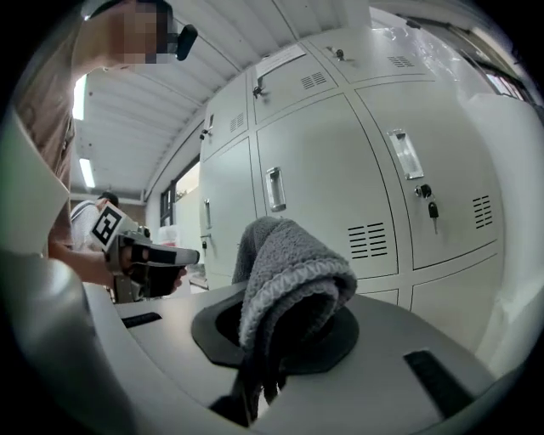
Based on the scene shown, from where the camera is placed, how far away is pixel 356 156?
0.216 meters

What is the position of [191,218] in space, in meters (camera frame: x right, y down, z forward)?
(-1.407, 0.036, 1.930)

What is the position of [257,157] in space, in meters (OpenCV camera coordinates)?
(-0.052, -0.165, 0.338)

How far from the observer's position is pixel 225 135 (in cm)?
42.3

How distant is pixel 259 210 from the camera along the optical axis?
1.066 ft

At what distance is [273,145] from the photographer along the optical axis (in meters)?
0.314

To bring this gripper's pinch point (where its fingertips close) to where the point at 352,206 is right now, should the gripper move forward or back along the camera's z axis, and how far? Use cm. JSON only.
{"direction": "forward", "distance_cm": 11.4}

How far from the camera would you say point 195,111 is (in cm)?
155.0

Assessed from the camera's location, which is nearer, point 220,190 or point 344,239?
point 344,239

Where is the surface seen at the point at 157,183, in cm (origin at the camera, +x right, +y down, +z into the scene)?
(-339.6, -96.6, 286.8)

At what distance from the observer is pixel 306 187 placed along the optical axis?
0.877 ft

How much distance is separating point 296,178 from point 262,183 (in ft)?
0.305

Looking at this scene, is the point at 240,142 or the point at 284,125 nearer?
the point at 284,125

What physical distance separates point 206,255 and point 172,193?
116.17 inches

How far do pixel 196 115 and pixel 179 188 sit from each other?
4.843 feet

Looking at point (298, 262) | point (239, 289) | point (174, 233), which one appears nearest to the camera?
point (298, 262)

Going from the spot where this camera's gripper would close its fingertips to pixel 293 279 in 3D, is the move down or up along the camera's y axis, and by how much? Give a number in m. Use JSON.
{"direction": "up", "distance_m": 0.026}

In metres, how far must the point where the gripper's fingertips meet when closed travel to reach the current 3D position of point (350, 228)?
0.188

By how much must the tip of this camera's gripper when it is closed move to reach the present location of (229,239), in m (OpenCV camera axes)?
(-0.133, 0.016, 0.271)

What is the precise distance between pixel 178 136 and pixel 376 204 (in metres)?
3.113

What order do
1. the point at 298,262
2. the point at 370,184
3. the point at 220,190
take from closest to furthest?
the point at 298,262, the point at 370,184, the point at 220,190

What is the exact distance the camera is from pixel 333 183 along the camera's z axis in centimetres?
23.9

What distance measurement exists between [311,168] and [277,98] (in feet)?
0.904

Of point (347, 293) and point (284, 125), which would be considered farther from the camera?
point (284, 125)

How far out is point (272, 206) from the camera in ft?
1.005

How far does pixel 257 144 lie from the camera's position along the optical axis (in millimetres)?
340

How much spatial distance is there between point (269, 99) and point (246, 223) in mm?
402
